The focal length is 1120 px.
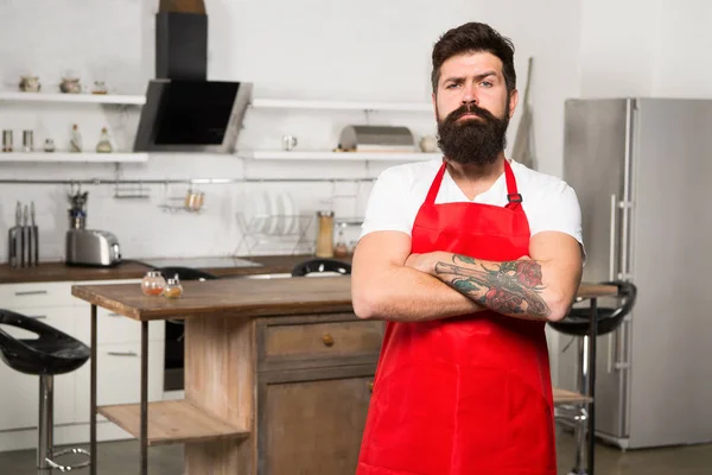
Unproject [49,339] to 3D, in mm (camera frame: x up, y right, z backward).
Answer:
(-434, -1312, -4801)

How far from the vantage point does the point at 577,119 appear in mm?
6332

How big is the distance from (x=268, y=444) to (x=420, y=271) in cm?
184

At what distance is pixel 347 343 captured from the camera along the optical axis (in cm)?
429

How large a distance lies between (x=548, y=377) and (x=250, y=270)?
149 inches

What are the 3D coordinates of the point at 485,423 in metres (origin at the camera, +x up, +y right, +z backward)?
(-0.41, 0.29, -2.47)

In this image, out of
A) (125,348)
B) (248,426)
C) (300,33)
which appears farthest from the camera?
(300,33)

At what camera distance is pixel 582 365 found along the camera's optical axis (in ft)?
17.1

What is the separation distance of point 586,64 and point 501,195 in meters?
4.47

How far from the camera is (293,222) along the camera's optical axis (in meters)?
6.95

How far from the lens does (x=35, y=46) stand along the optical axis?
6.38 metres

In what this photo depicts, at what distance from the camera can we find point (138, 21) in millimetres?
6578

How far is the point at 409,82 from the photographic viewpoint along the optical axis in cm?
748

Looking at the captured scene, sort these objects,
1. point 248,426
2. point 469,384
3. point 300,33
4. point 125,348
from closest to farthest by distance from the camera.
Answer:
point 469,384 → point 248,426 → point 125,348 → point 300,33

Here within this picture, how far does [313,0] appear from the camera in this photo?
7121 mm

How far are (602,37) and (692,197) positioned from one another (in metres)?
1.23

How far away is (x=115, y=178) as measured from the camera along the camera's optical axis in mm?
6625

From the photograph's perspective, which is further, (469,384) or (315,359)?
(315,359)

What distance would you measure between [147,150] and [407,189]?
4.27 meters

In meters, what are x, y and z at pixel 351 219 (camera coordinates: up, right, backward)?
(0.12, -0.03, -7.29)

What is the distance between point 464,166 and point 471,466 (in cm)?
66

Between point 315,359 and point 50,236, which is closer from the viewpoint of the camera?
point 315,359

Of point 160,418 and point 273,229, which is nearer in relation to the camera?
point 160,418
